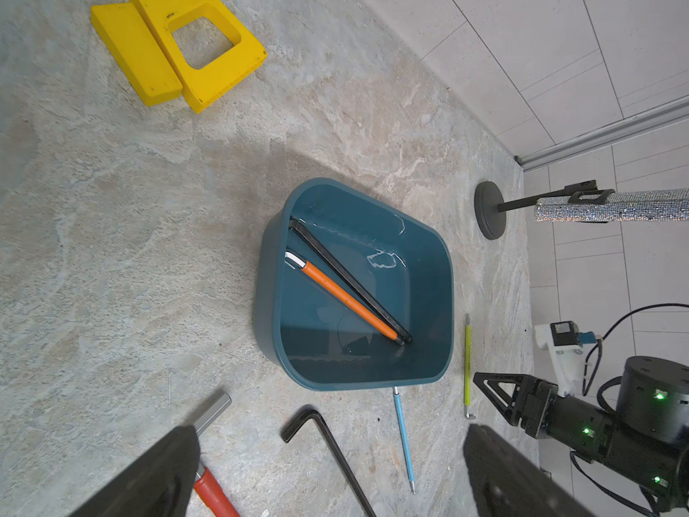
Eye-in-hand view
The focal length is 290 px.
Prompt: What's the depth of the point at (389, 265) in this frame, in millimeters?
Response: 376 mm

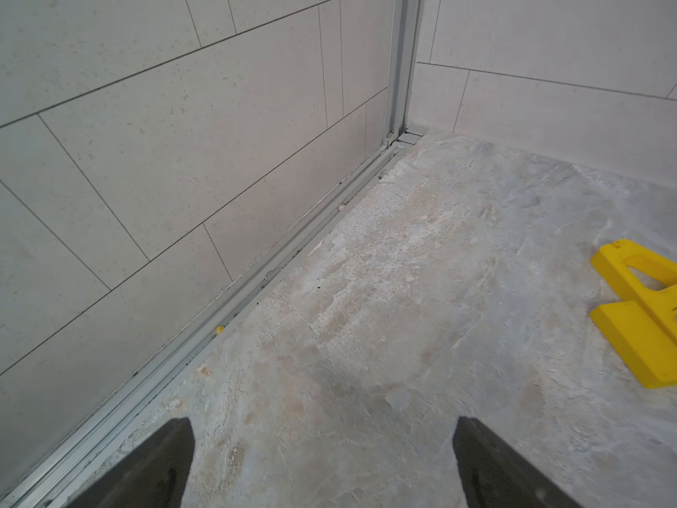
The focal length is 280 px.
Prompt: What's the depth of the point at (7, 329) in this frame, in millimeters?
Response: 178 mm

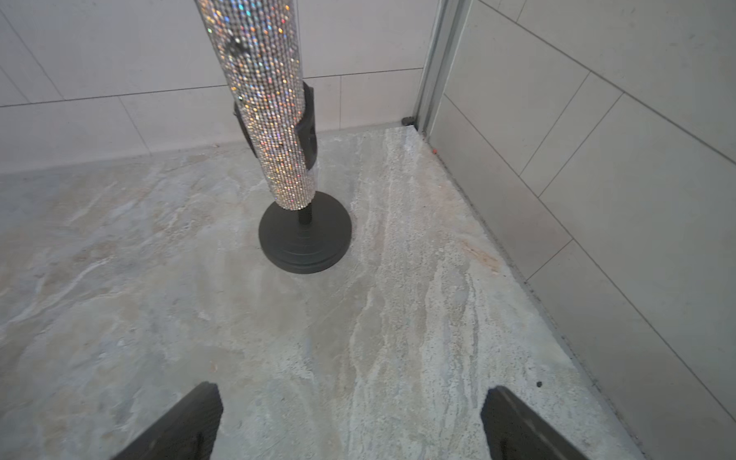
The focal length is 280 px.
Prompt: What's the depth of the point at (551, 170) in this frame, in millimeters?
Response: 337 mm

